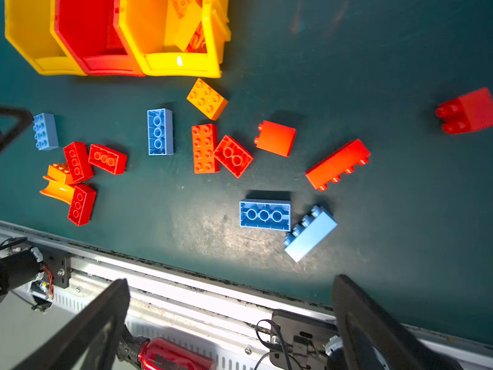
Q1. Suppose the picture is mirrored left-to-right. Is the odd-shaped orange lego at [204, 96] then to the right or left of the blue brick at [308, 233]?
A1. right

Q2. To close the horizontal gap between the blue brick at [308, 233] and the gripper by moving only the blue brick at [308, 233], should it be shifted right or left?
A2. left

Q3. Working up from the photo's lower edge, would the odd-shaped orange lego at [204, 96] be met sooner than the blue brick at [308, 233]?
A3. no

